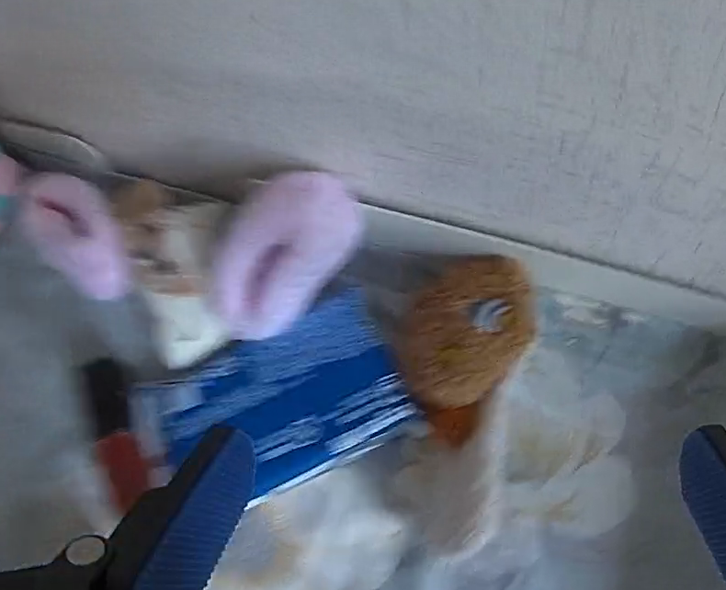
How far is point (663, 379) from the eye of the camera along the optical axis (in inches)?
8.69

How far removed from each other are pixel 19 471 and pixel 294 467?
0.17 metres

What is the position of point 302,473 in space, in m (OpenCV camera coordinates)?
(-0.024, 0.068, 0.208)

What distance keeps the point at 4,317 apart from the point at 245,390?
18.3 cm

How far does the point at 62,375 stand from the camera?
0.888ft

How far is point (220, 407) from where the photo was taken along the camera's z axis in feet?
0.74

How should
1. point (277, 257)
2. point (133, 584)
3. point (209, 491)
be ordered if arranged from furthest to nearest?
point (277, 257) > point (209, 491) > point (133, 584)

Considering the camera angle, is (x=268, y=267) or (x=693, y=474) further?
(x=268, y=267)

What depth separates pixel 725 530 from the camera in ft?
0.25

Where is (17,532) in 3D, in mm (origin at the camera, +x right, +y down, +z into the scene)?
(-189, 126, 241)

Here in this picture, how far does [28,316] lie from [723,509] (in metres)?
0.33

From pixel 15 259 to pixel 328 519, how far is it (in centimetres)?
24.6

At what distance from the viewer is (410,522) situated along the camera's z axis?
217 millimetres

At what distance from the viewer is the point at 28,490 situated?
0.25m

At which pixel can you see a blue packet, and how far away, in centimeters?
[287, 392], 22.1 centimeters

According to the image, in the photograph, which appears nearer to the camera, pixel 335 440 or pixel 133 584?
pixel 133 584

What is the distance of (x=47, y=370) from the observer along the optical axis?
0.27m

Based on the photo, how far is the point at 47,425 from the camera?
0.26m
